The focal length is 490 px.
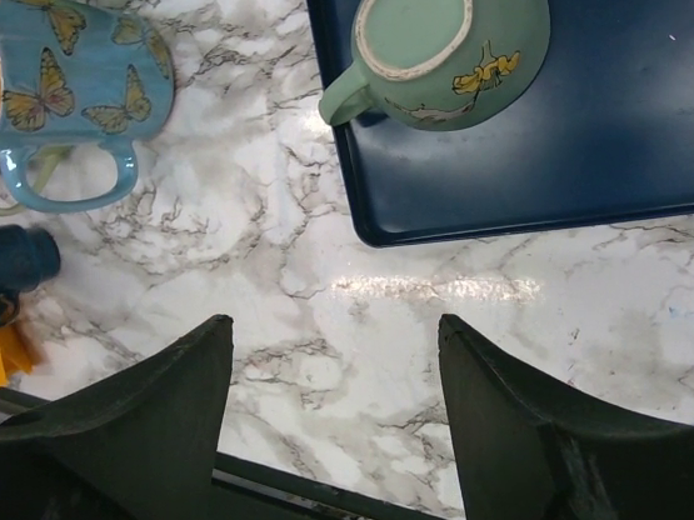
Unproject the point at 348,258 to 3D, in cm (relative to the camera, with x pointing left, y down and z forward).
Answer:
(-0.1, -0.1, 30.8)

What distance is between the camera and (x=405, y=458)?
1.062 feet

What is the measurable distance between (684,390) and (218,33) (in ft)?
1.093

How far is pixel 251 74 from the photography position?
1.015 feet

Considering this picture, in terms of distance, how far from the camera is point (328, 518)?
0.377 m

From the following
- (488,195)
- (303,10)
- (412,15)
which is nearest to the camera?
(412,15)

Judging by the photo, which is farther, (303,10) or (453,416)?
(303,10)

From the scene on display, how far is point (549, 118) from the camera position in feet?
0.761

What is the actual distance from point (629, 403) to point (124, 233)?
14.87 inches

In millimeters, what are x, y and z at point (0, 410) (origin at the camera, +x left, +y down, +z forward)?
(433, 188, 612)

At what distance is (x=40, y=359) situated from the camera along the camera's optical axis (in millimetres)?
525

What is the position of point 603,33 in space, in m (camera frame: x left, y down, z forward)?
(-0.113, -0.100, 0.214)

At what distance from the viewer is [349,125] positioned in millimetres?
282

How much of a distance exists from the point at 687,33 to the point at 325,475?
1.118ft

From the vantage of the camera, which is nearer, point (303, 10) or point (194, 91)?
point (303, 10)

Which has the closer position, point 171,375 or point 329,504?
point 171,375

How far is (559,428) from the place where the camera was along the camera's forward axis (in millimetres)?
64

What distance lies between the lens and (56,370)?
51.5 cm

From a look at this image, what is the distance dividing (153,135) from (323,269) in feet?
0.549

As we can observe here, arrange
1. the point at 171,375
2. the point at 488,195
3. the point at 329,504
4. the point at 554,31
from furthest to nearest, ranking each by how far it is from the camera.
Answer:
the point at 329,504, the point at 488,195, the point at 554,31, the point at 171,375

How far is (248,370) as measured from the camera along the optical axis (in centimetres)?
37.6

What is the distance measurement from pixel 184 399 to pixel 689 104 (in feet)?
0.748
